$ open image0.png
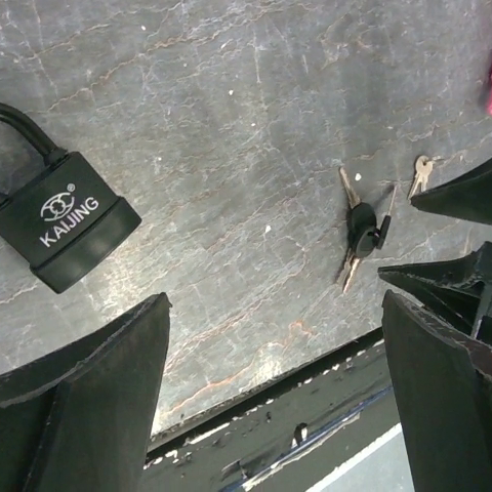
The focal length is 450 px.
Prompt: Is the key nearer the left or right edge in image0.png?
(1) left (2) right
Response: 2

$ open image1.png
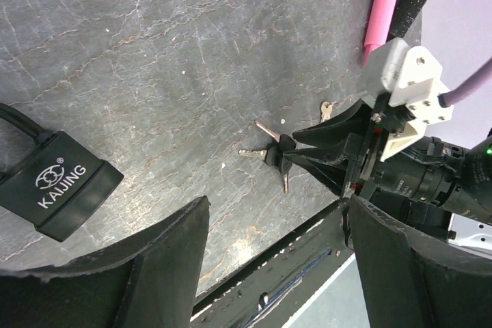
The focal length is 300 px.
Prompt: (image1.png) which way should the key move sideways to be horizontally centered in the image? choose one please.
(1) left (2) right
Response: 1

